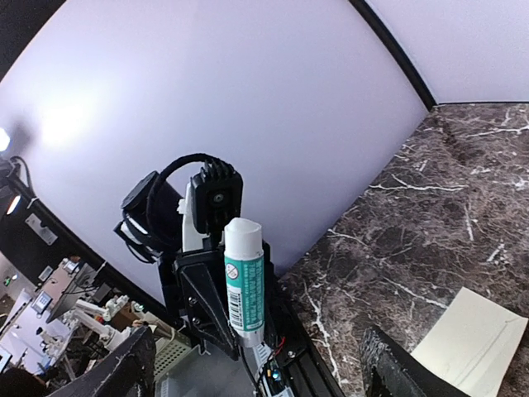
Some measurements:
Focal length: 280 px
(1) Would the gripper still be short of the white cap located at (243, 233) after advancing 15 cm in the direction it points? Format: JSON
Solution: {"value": false}
